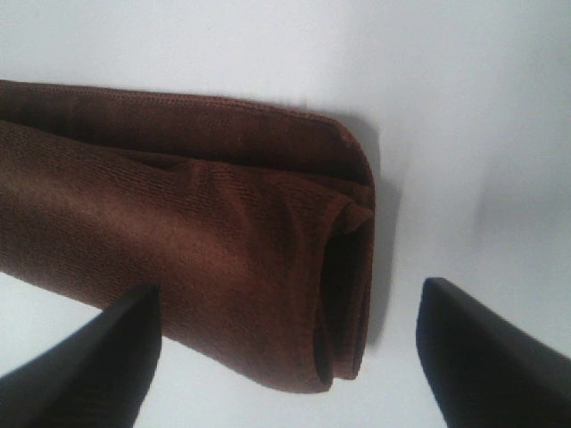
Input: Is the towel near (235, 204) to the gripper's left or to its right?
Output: Left
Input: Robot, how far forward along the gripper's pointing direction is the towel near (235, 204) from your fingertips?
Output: 0.053 meters
